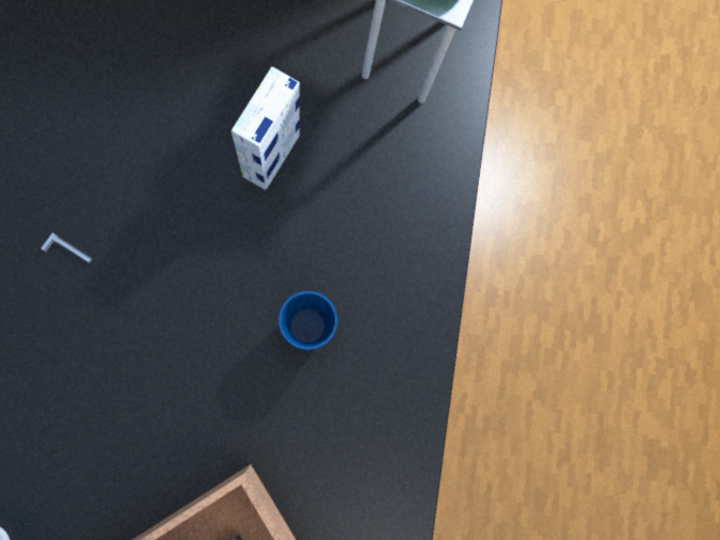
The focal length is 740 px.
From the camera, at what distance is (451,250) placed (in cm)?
101.4

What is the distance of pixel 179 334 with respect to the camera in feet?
3.165

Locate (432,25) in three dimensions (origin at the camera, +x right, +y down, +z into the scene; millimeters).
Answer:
(104, -351, 1068)

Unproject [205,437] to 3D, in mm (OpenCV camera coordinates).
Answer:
(-199, 215, 945)

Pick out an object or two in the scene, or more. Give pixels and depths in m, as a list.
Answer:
- box (268,128): 0.836 m
- cup (307,320): 0.977 m
- hex key (65,247): 0.964 m

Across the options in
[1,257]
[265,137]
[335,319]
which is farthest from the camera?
[1,257]

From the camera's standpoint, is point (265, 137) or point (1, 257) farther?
point (1, 257)

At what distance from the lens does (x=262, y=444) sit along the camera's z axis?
3.115 feet

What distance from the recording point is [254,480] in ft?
2.893

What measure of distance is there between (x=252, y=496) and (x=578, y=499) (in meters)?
1.074

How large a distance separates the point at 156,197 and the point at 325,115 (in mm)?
257

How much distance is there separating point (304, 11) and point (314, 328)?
1.479ft

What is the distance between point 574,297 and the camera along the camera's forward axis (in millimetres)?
1740

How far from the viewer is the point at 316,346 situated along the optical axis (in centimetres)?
89.4

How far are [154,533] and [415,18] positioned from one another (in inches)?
30.08

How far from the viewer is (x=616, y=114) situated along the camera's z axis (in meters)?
1.827

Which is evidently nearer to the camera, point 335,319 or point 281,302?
point 335,319

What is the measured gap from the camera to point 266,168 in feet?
3.051
